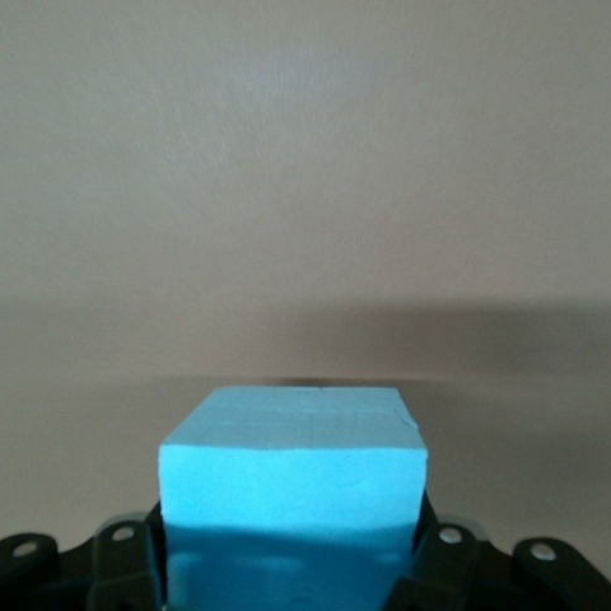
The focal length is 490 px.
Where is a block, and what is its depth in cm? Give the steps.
Position in the image: (292, 486)
Edge pixels: (161, 498), (421, 498)
Size in the image = 421 − 161 = 260 px
Real size ≈ 6.1 cm
Distance from the camera = focal length × real size / size in the image = 490 × 6.1 / 260 = 11.5 cm
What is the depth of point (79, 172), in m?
0.211
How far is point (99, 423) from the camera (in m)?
0.229
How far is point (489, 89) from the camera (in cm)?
19.2
